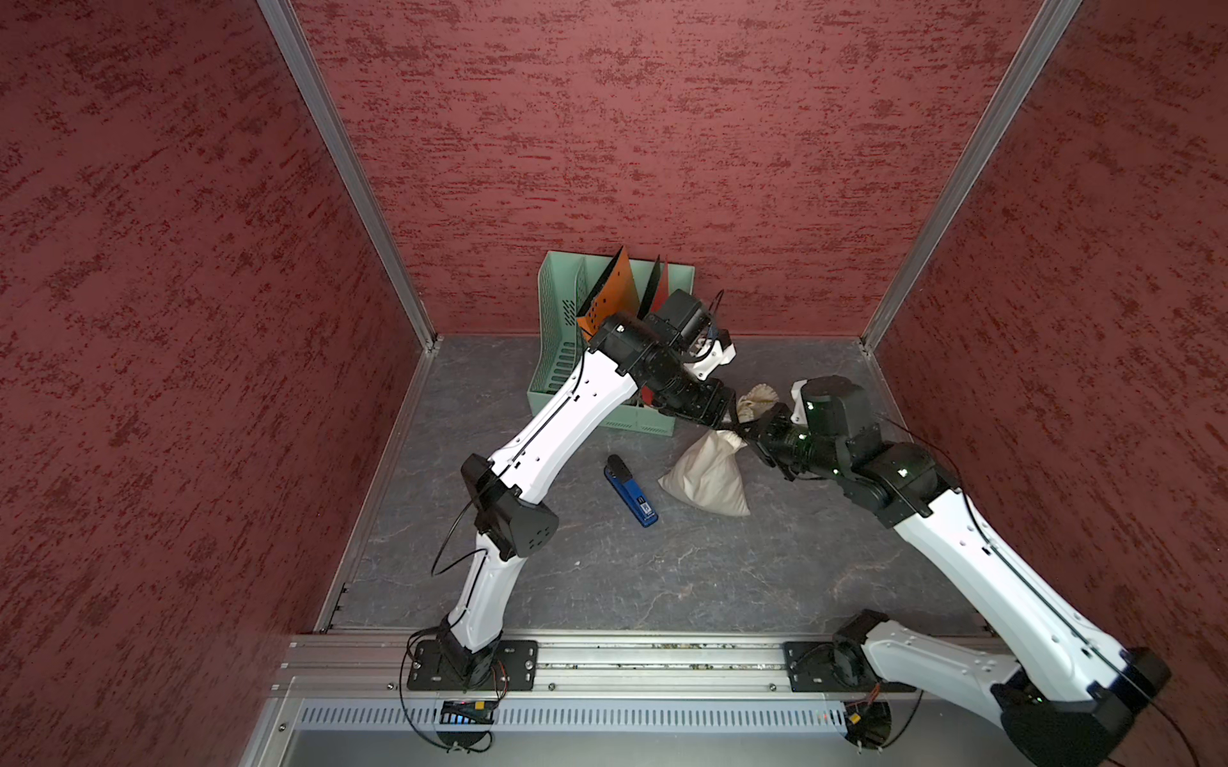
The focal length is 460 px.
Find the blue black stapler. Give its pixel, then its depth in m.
(632, 493), 0.913 m
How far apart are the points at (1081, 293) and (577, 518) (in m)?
0.91
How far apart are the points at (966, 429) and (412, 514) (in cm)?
111.9
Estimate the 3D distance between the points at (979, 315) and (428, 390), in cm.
120.7
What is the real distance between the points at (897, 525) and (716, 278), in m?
0.76
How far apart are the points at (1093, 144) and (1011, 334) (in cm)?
30.1
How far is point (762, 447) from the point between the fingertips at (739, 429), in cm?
10.2
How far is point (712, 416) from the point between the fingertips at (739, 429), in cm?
10.3
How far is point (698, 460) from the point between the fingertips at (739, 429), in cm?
10.8
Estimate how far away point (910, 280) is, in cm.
109.9
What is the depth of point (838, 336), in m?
1.25
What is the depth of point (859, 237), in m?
1.04
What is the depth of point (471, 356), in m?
1.19
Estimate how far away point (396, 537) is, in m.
0.89
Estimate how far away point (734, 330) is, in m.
1.25
